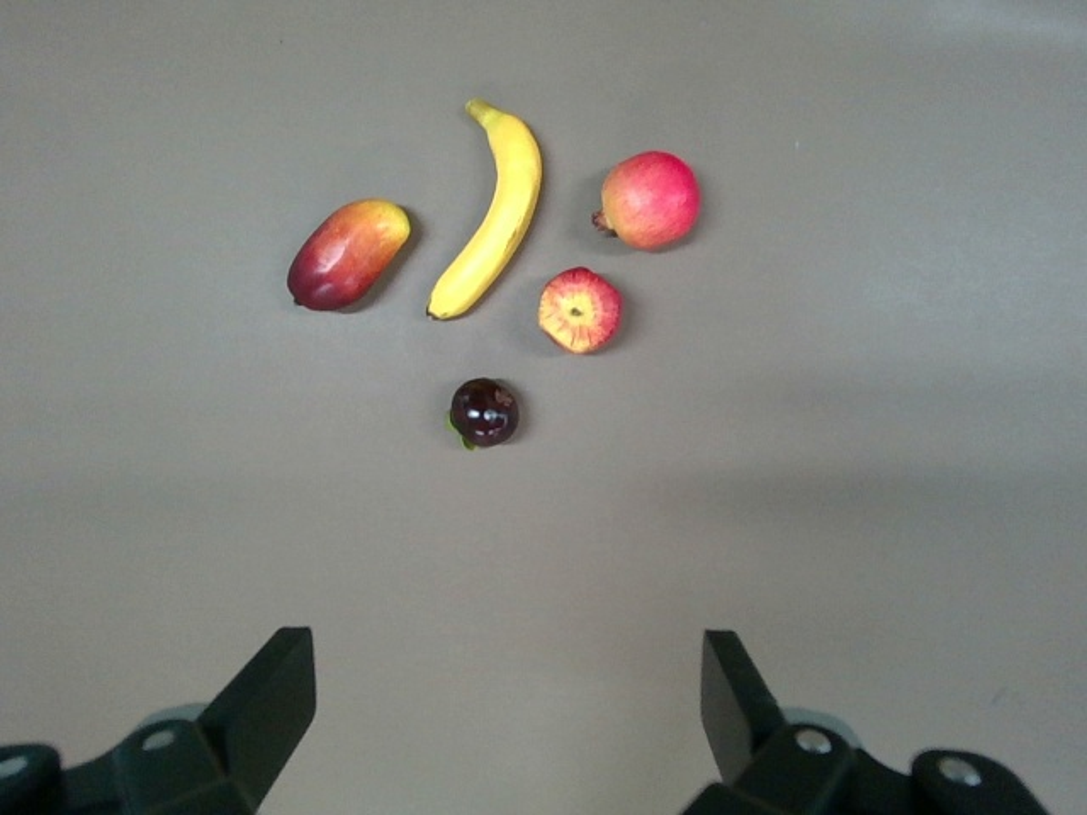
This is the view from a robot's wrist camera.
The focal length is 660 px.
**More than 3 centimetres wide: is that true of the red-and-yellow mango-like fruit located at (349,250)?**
yes

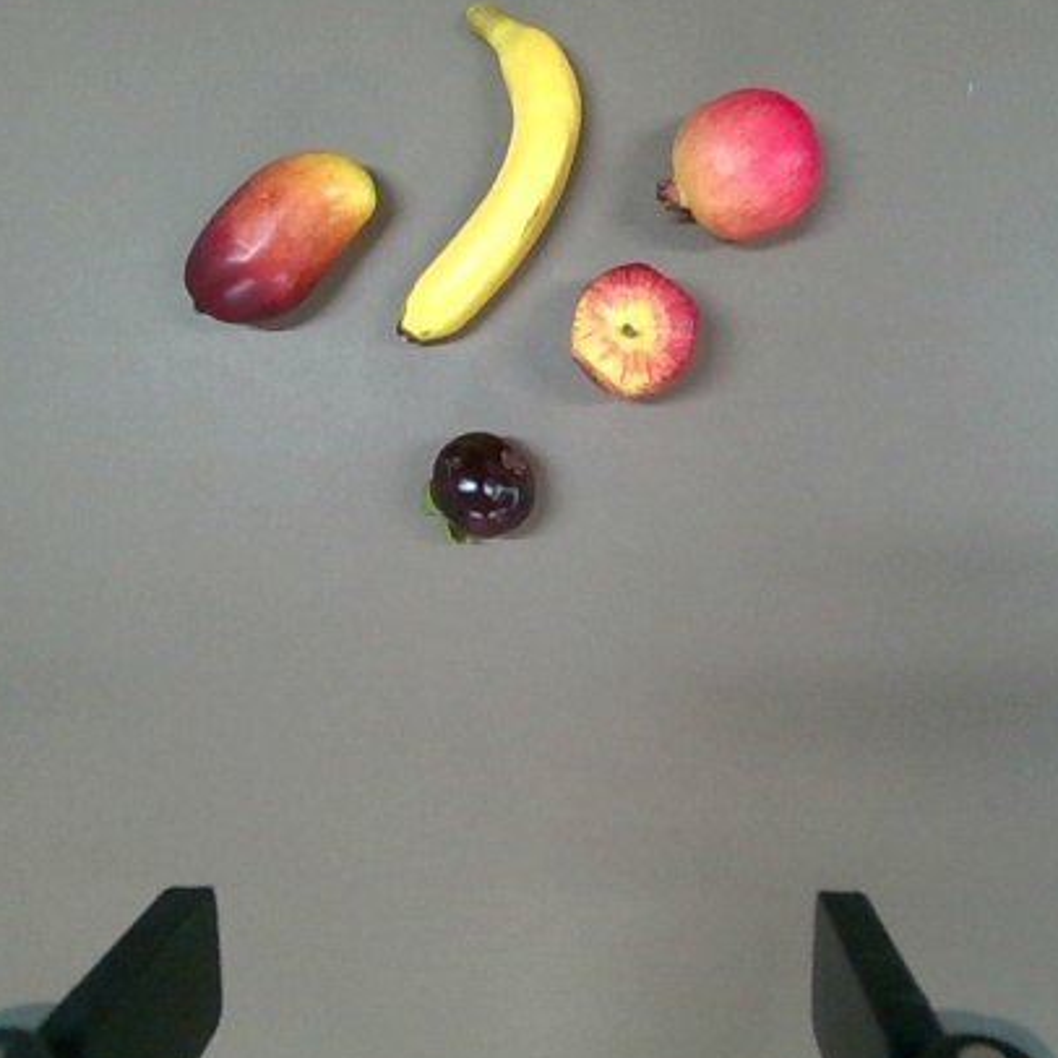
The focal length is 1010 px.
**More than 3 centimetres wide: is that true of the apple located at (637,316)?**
yes

